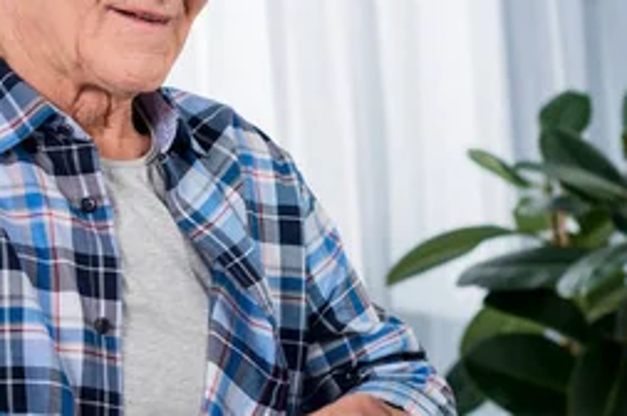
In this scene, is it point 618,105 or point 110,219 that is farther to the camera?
point 618,105

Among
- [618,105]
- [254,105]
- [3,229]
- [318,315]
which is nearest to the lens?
[3,229]

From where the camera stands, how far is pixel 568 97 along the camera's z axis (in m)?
3.18

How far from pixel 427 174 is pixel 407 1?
385mm

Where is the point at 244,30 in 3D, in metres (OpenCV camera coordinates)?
(-0.14, -0.35, 3.29)

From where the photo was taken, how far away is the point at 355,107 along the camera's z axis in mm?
3500

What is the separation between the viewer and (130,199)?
5.19ft

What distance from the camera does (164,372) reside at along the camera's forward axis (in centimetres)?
148

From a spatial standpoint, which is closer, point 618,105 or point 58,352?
point 58,352

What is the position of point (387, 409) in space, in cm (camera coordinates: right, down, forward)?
(6, 16, 131)

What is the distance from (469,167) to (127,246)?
2247 mm

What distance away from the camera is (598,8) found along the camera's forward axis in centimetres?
393

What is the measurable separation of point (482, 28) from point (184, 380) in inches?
94.1

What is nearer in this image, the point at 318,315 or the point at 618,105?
the point at 318,315

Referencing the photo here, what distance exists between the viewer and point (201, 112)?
5.65ft

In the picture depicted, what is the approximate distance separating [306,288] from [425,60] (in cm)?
206

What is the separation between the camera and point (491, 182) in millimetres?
3762

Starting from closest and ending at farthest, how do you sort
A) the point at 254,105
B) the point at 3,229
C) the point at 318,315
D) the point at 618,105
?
1. the point at 3,229
2. the point at 318,315
3. the point at 254,105
4. the point at 618,105

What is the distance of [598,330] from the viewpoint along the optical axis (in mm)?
3002

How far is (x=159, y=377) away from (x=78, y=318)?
0.34 ft

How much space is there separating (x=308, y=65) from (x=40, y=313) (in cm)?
206

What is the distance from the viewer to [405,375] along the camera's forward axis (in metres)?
1.61

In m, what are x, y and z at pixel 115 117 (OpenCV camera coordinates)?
(-0.20, -0.09, 1.63)
